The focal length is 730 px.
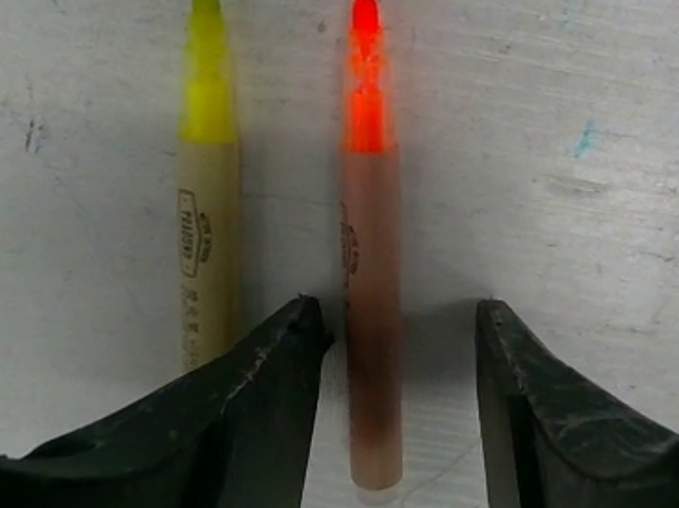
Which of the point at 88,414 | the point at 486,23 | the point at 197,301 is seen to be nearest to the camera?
the point at 486,23

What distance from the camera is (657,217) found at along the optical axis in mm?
138

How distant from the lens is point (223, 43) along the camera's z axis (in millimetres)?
131

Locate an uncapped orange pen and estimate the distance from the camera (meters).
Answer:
[371,319], 0.146 meters

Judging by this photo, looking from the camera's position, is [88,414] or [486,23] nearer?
[486,23]

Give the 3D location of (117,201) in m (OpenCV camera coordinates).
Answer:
(-0.042, -0.010, 0.146)

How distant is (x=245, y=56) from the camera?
0.132 metres

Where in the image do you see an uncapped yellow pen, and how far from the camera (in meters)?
(206, 208), 0.140 meters

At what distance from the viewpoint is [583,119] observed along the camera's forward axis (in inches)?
5.15

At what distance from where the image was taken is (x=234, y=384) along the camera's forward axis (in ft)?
0.324

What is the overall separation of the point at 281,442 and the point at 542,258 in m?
0.064

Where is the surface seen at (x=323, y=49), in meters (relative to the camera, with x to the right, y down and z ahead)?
(-0.003, -0.037, 0.130)

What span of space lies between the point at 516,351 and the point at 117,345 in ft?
0.293

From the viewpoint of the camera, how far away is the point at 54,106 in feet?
0.455

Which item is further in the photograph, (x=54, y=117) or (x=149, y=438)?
(x=54, y=117)

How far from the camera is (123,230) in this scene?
148mm

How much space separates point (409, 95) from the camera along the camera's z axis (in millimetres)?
132

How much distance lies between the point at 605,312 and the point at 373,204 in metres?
0.055

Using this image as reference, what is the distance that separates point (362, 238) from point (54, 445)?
72 millimetres
